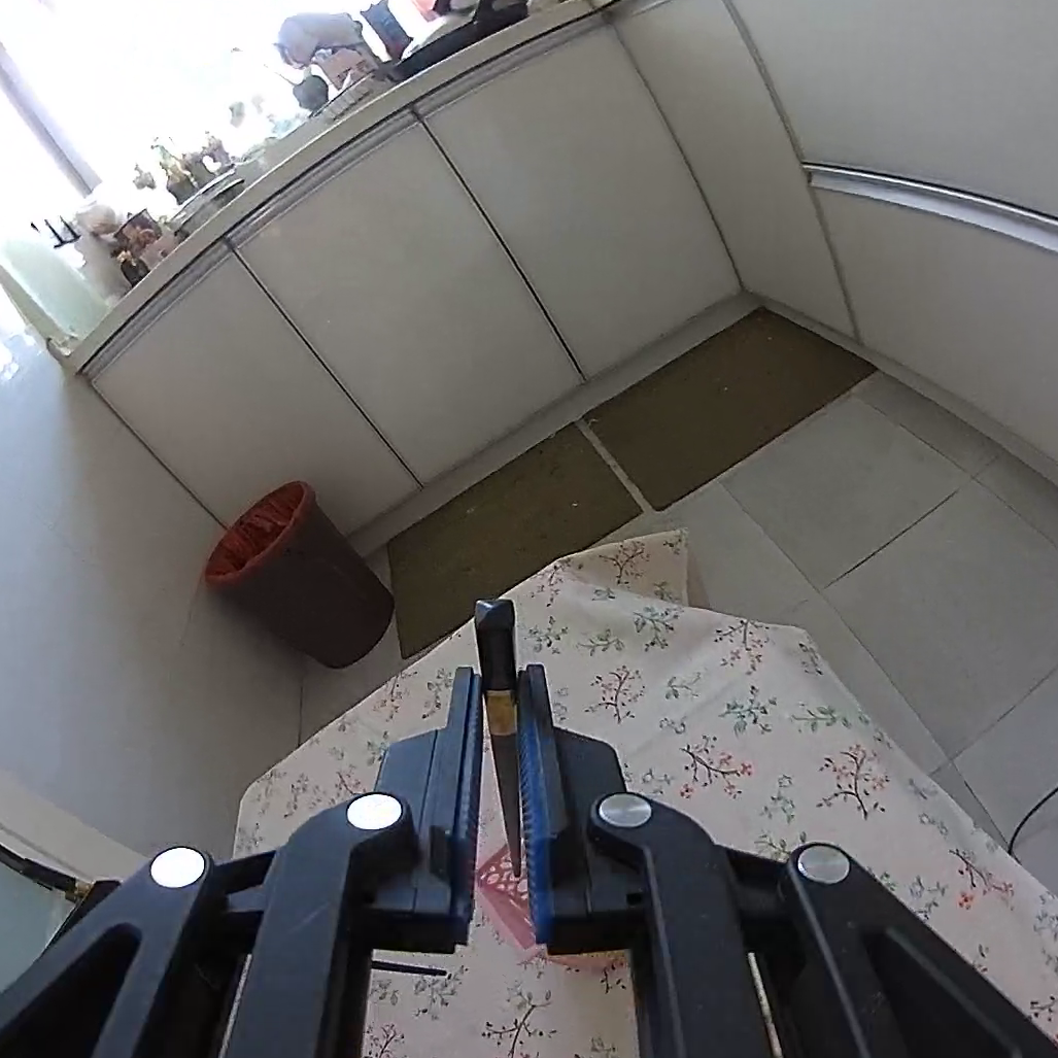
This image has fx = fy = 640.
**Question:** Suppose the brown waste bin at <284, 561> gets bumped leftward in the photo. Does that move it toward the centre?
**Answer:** No.

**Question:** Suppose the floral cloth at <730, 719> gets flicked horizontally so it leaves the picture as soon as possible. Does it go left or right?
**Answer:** Right.

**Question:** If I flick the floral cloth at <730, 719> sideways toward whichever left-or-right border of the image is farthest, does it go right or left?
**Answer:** Left.

